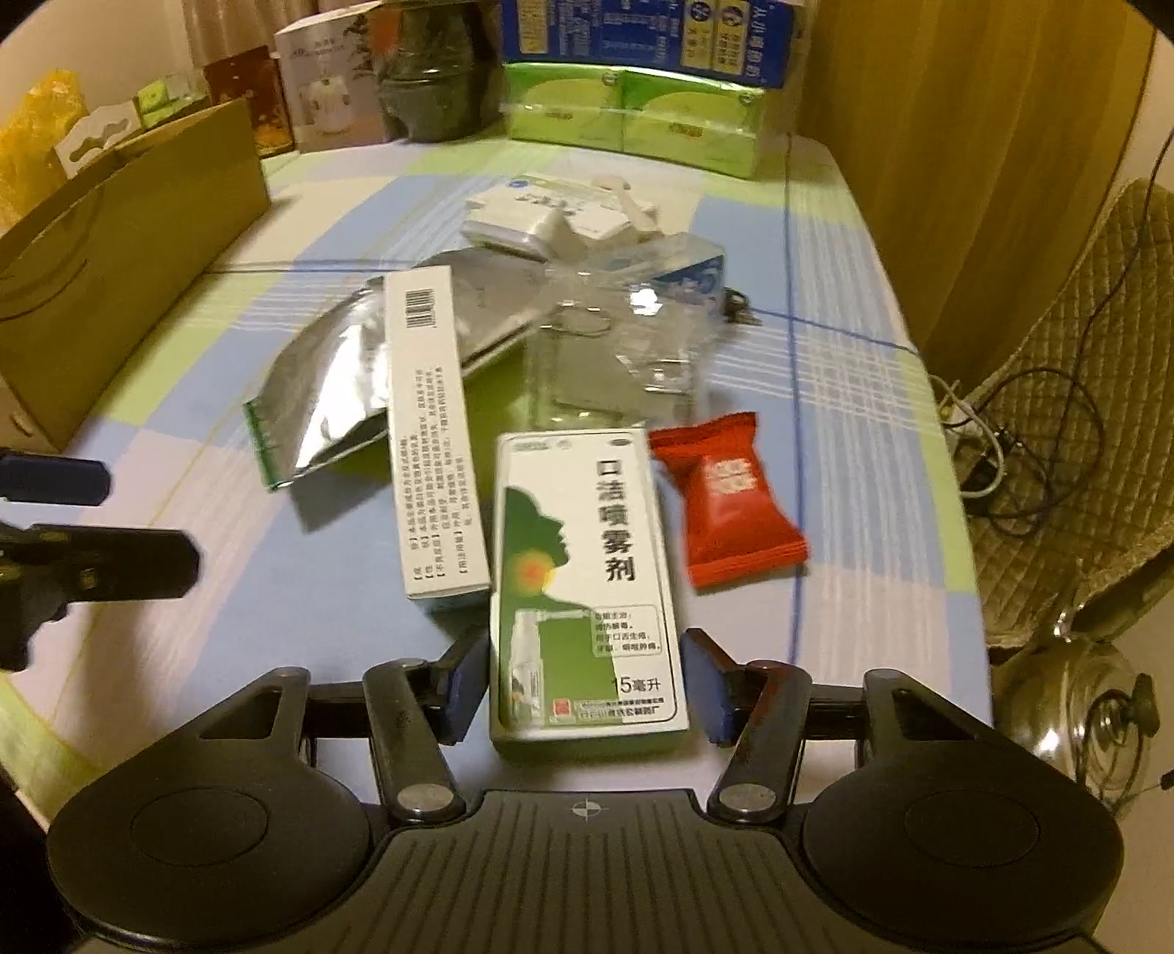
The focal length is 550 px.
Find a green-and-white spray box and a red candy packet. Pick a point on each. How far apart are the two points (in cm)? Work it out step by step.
Green-and-white spray box: pixel (588, 572), depth ≈ 15.3 cm
Red candy packet: pixel (727, 499), depth ≈ 19.9 cm
Difference across the image ≈ 5.6 cm
Depth difference = 19.9 − 15.3 = 4.6 cm
Straight-line distance = √(difference across the image² + depth difference²) = √(5.6² + 4.6²) = 7.2 cm
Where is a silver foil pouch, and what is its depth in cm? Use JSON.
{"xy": [330, 395], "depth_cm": 20.6}
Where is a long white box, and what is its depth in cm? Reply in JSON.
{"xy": [432, 433], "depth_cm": 17.4}
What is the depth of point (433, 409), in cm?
17.7
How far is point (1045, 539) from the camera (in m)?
0.526
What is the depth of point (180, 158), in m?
0.284
